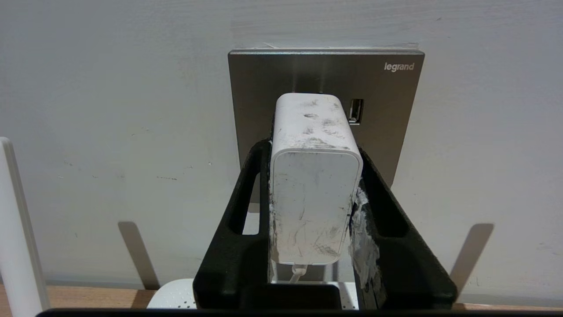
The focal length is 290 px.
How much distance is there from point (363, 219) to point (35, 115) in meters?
0.18

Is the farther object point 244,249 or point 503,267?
point 503,267

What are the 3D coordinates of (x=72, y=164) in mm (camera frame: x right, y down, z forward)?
(-125, 1, 170)

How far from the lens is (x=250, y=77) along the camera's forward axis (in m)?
0.13

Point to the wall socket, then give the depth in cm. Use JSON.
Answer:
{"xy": [386, 93], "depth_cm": 12.8}

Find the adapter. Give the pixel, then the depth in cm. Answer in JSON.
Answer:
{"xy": [315, 194], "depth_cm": 9.8}

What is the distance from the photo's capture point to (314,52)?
0.12 meters

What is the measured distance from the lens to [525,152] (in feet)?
0.50

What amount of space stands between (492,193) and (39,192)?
0.28 m

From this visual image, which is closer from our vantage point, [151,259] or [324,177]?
[324,177]

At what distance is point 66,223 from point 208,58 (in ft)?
0.52

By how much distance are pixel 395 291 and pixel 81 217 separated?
20.6cm

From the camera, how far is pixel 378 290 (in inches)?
2.81

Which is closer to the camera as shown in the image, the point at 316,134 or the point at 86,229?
the point at 316,134

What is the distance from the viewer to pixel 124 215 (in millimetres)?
189

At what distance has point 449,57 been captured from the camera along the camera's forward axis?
128 millimetres

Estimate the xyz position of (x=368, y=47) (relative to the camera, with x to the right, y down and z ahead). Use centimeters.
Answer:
(3.8, -5.1, 12.7)

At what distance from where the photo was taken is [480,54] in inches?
5.00

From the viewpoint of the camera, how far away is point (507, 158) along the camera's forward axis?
0.503 ft
